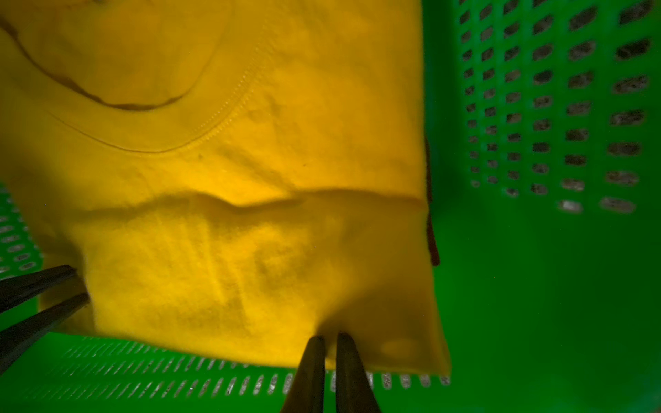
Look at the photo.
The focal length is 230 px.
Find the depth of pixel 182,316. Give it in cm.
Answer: ~12.0 centimetres
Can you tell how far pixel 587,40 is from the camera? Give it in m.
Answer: ~0.060 metres
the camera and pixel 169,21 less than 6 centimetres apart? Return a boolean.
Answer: False
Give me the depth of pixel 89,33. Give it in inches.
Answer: ~4.3 inches
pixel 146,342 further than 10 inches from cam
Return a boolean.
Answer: False
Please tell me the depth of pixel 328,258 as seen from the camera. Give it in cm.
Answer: ~9.9 centimetres
